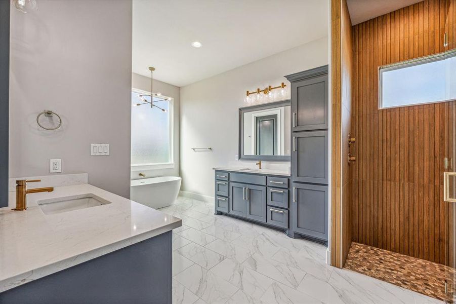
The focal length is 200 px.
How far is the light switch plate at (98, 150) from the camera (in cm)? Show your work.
Endpoints: (90, 149), (109, 149)
Physical size ≈ 18.1 cm
Apparent size = 109 - 90 = 19 px
Depth = focal length · physical size / apparent size = 200 · 18.1 / 19 = 190.5 cm
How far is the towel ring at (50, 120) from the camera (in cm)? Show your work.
Endpoints: (36, 120), (62, 120)
Physical size ≈ 20.5 cm
Apparent size = 62 - 36 = 26 px
Depth = focal length · physical size / apparent size = 200 · 20.5 / 26 = 157.7 cm
